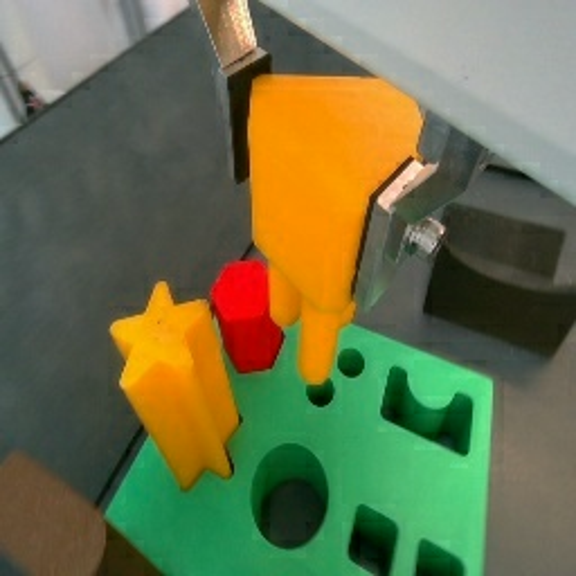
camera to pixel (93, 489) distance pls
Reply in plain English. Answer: The estimated depth of pixel (93, 489) from the camera is 28.6 cm.
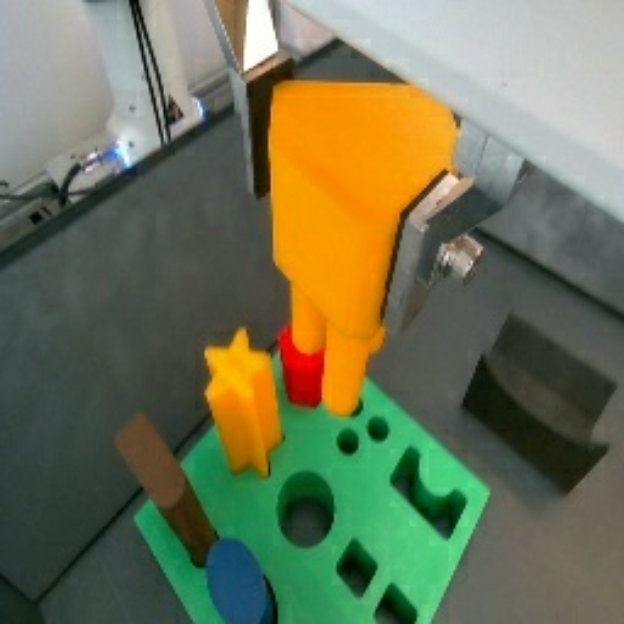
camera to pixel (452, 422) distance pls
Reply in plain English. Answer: The estimated depth of pixel (452, 422) from the camera is 43.2 cm.
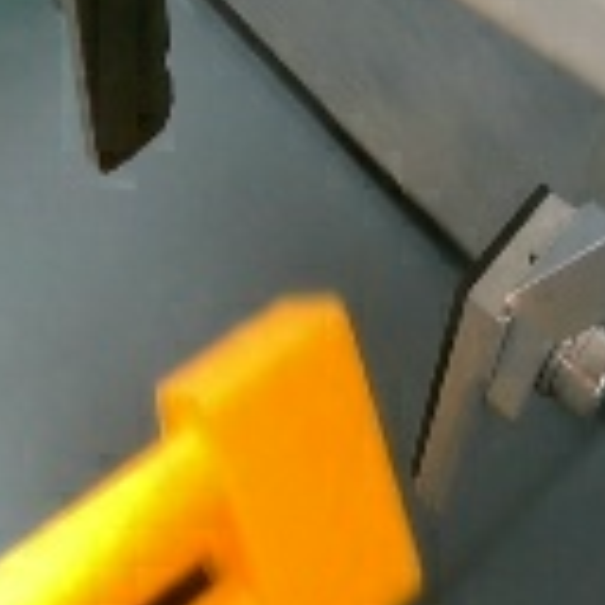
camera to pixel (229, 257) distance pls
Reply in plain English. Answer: The estimated depth of pixel (229, 257) from the camera is 28.2 cm.
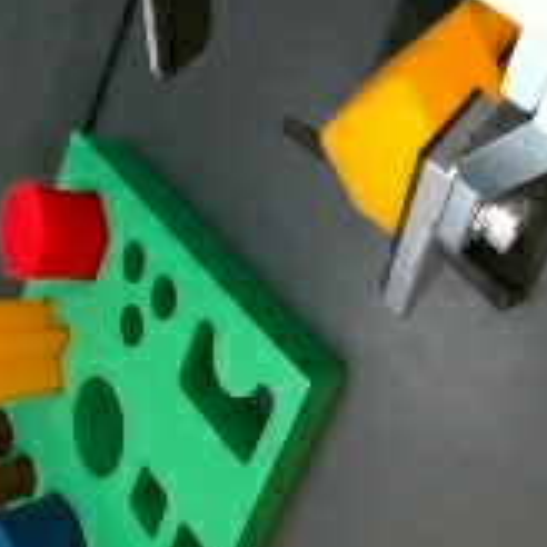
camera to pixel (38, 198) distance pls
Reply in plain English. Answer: The estimated depth of pixel (38, 198) from the camera is 31.7 cm.
